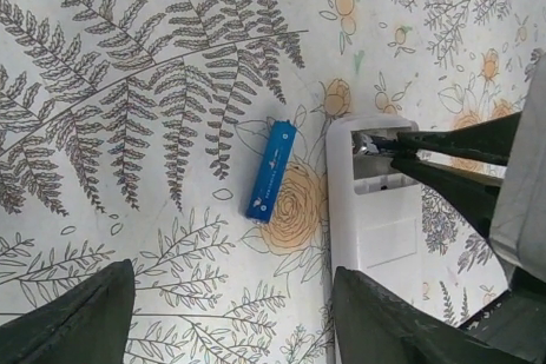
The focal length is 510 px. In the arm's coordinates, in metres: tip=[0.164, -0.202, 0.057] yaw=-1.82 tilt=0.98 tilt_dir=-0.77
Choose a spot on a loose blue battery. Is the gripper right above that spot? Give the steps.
Loose blue battery: at (272, 170)
Where the gripper would land: (158, 260)
Offset right in the image ≈ 0.046 m
Offset up in the image ≈ 0.034 m
Image right, in the arm's axes = (cos(yaw), sin(yaw)) = (cos(-1.82), sin(-1.82)) = (-0.247, -0.969)
Image up, in the arm's axes = (-sin(yaw), cos(yaw)) = (0.969, -0.247)
Move = offset right × image right + offset up × image up = 0.046 × (-0.247, -0.969) + 0.034 × (0.969, -0.247) = (0.022, -0.053) m
Target = tip + move = (0.164, -0.202) + (0.022, -0.053) = (0.186, -0.255) m
Length of the move = √(0.022² + (-0.053)²) = 0.057 m
Lined up (within 0.02 m)? 0.057 ≥ 0.02, so no
